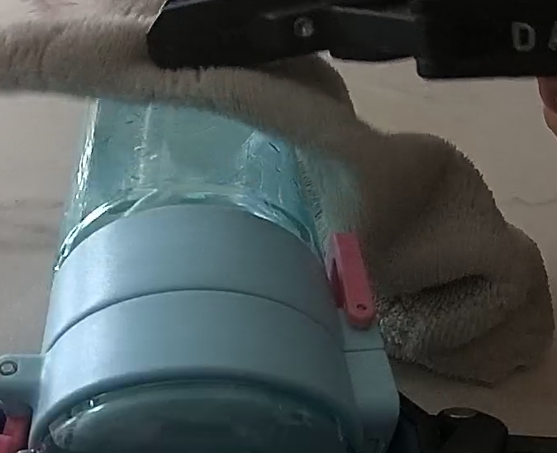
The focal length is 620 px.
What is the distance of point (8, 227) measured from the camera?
0.238 metres

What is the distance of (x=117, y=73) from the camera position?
139 millimetres

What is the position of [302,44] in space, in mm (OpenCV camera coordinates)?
(6, -42, 138)

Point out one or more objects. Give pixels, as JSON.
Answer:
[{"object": "towel", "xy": [431, 202]}, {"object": "blue bottle", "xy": [192, 326]}]

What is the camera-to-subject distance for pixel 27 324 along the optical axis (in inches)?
7.79

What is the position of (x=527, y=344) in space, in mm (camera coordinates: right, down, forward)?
(88, 40, 200)

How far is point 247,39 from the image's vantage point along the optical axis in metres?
0.139

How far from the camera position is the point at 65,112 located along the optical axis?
0.328m

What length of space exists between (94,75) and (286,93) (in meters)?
0.046

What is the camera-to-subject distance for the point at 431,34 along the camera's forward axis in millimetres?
115

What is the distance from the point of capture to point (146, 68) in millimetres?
140

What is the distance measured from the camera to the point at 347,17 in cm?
12.9
